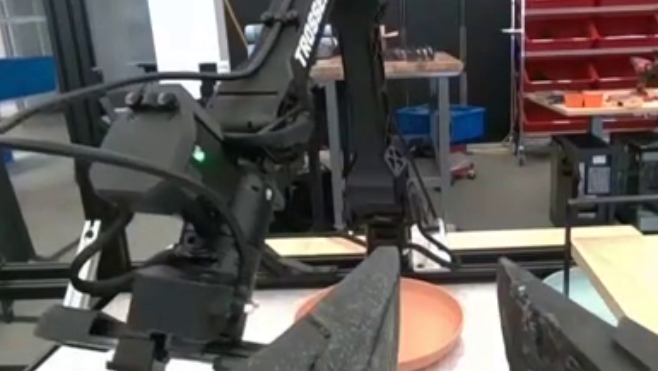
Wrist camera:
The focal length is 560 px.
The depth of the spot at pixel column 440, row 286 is 68.1 centimeters.
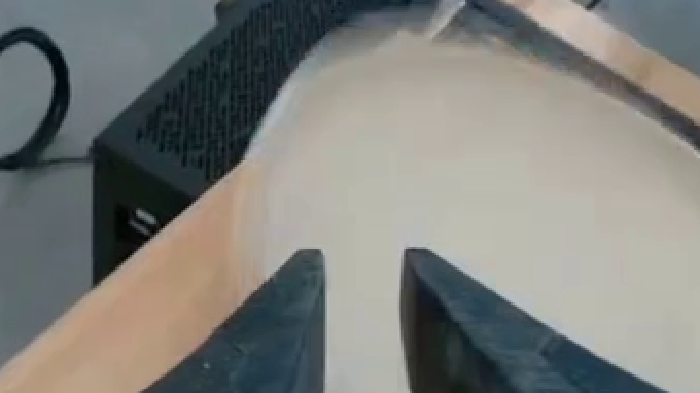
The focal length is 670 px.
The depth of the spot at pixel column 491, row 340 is 7.4 centimeters.
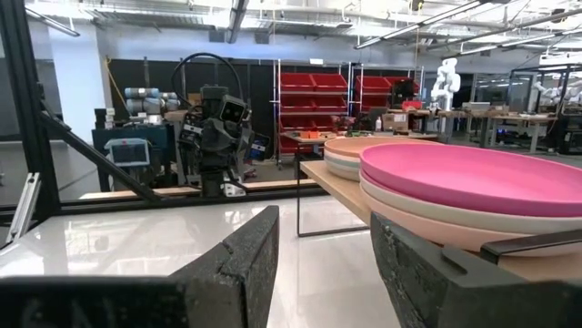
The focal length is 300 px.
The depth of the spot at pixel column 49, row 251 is 49.5 centimeters.
